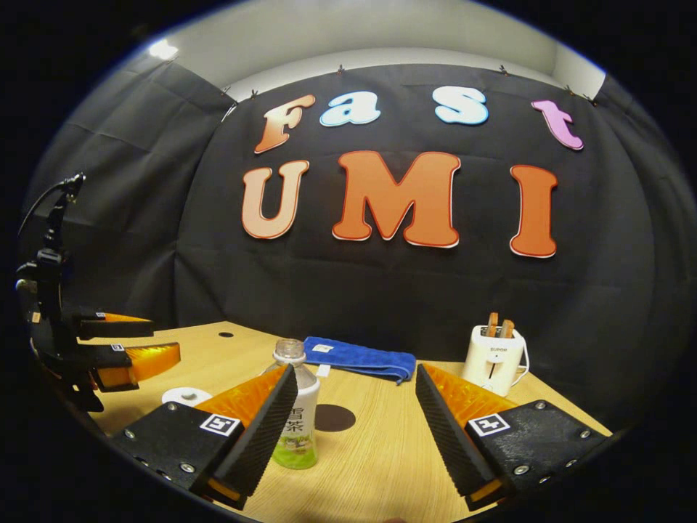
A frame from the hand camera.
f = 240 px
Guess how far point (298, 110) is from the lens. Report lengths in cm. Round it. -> 83 centimeters
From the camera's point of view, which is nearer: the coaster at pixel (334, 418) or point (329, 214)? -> the coaster at pixel (334, 418)
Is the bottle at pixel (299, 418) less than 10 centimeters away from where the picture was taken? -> no
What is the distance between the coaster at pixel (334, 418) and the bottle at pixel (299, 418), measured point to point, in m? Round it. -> 0.20 meters
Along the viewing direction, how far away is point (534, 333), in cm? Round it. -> 46 centimeters
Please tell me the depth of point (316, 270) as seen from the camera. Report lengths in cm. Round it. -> 71 centimeters
